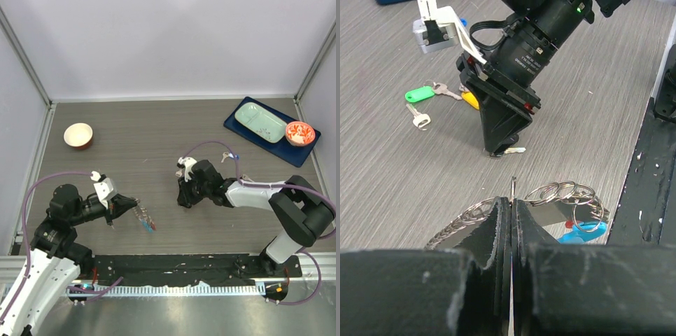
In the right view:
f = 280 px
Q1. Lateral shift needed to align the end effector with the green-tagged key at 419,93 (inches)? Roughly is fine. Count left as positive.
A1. 6

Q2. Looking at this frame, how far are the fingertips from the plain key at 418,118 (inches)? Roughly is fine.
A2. 12

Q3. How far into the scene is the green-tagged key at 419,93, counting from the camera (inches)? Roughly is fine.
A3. 17

